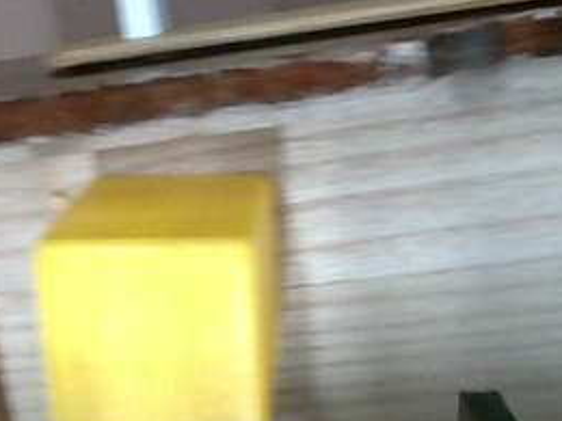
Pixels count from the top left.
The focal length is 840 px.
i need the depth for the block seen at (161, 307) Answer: 182 millimeters
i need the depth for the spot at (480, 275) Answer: 229 millimeters
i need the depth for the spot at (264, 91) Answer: 145 millimeters
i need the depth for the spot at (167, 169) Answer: 222 millimeters
